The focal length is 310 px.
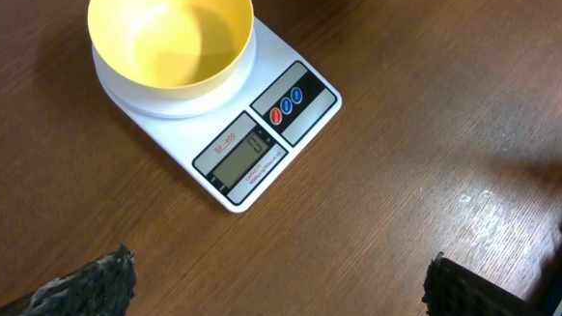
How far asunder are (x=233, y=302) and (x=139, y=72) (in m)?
0.211

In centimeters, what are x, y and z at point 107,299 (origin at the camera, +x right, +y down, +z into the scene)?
(-4.5, 3.7, 8.2)

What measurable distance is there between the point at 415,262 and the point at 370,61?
208 millimetres

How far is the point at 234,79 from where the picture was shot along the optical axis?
26.9 cm

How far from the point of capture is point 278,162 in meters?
0.284

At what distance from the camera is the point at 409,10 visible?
1.169ft

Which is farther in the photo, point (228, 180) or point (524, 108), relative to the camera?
point (524, 108)

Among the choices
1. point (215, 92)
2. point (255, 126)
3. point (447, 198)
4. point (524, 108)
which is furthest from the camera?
point (524, 108)

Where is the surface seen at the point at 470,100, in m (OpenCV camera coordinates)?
(0.206, -0.063, 0.335)

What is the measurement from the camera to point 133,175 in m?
0.285

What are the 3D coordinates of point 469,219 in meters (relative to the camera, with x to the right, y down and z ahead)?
(0.185, 0.061, 0.303)

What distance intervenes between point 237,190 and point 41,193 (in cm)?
17.3

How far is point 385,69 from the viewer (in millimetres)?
335

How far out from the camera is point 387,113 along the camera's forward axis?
0.322 m

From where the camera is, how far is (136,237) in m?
0.272

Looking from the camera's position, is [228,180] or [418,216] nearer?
[228,180]

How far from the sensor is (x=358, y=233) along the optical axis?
0.290 metres

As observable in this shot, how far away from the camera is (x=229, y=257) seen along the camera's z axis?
0.902ft

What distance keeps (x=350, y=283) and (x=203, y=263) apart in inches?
5.17

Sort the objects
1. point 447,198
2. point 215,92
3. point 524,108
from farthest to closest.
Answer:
point 524,108 > point 447,198 > point 215,92

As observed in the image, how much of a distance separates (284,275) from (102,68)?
0.238 m

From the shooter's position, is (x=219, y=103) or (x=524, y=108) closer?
(x=219, y=103)

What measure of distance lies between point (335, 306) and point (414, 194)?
0.425 ft
